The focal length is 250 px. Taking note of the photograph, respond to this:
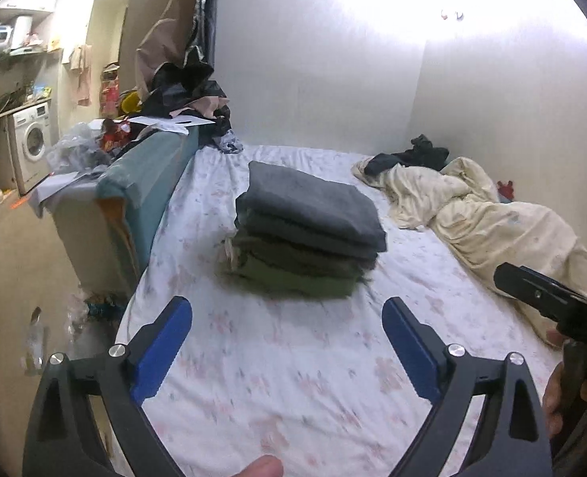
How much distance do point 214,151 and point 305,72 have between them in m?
0.773

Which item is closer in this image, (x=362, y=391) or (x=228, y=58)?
(x=362, y=391)

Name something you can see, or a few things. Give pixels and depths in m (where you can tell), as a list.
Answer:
- washing machine [32,143]
- flowered bed sheet [285,374]: 0.384 m

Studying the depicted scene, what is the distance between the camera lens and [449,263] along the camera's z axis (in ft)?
2.413

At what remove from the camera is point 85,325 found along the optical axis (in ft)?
1.956

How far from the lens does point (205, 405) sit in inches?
11.58

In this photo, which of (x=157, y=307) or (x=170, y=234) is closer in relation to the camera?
(x=157, y=307)

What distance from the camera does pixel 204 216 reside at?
0.702m

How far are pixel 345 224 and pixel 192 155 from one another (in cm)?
95.2

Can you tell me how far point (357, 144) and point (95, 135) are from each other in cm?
161.5

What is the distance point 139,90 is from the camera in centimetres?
75.8

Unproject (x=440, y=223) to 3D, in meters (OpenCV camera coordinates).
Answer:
(0.575, -0.056, 0.836)

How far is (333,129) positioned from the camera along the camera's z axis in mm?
1565

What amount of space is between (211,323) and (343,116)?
1.563 m

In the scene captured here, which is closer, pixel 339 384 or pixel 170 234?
pixel 339 384

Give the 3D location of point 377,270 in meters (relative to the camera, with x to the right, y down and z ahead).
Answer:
(0.236, 0.092, 0.662)

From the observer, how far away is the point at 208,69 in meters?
0.785

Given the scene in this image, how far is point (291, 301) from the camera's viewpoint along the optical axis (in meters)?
0.527
